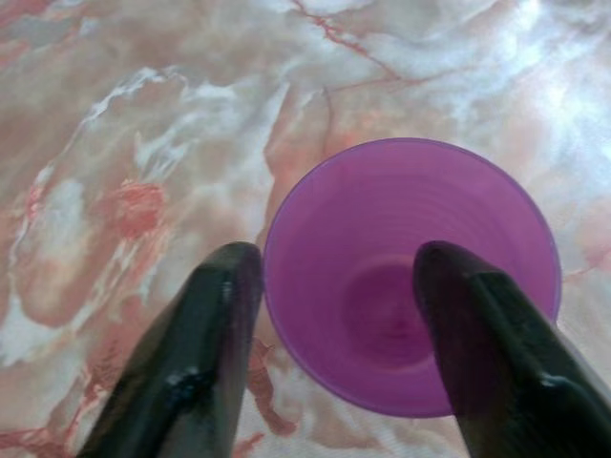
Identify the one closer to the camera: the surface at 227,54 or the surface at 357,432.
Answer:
The surface at 357,432.
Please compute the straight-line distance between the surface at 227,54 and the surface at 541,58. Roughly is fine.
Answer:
201 mm.
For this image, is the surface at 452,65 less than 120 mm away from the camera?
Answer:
No.
